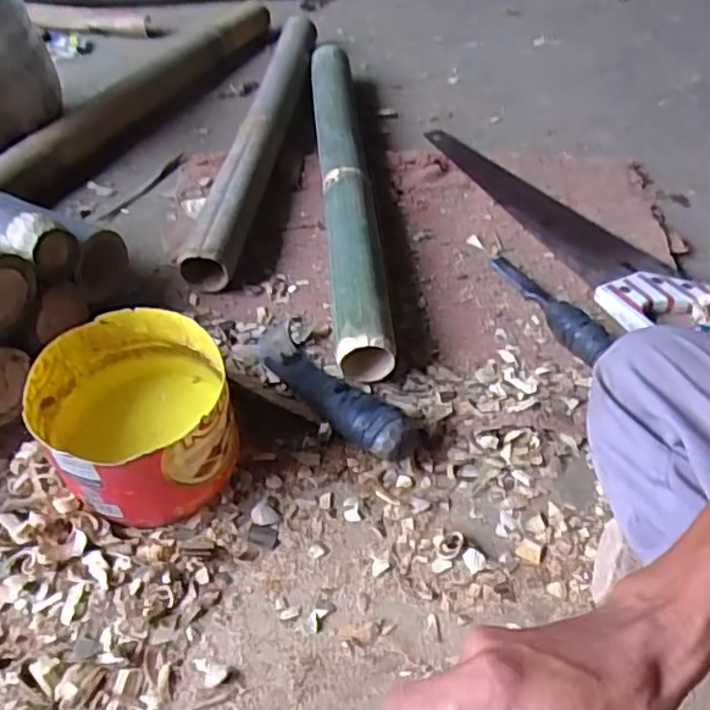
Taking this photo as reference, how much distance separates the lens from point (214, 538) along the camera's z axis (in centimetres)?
53.9

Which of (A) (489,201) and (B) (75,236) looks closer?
(B) (75,236)

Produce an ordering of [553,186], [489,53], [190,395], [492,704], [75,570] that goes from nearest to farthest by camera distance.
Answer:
[492,704]
[75,570]
[190,395]
[553,186]
[489,53]

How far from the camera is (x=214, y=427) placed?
515mm

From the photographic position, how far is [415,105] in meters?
1.03

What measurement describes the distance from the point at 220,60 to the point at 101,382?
0.68 metres

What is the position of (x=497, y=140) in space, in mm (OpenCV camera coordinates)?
(191, -288, 925)

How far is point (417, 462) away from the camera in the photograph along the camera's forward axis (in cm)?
58.9

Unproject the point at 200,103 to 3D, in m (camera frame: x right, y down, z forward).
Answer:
(-0.232, -0.379, 1.041)

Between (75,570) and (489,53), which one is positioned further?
(489,53)

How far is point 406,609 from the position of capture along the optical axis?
50.7cm

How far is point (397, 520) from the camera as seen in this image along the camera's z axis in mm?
555

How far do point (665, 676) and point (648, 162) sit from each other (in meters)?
0.77

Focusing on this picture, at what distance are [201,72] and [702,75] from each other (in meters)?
0.76

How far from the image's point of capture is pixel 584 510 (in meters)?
0.56

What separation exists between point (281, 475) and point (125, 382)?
15.8 centimetres

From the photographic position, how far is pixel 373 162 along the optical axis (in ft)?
2.88

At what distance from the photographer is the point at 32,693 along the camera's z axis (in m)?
0.45

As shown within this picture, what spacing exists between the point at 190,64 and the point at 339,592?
0.84m

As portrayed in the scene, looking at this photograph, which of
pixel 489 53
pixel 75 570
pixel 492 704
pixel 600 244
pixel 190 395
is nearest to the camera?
pixel 492 704

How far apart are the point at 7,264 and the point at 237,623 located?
0.35 metres

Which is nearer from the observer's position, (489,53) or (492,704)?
(492,704)

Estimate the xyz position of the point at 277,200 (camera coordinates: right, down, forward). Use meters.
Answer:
(-0.092, -0.182, 0.815)
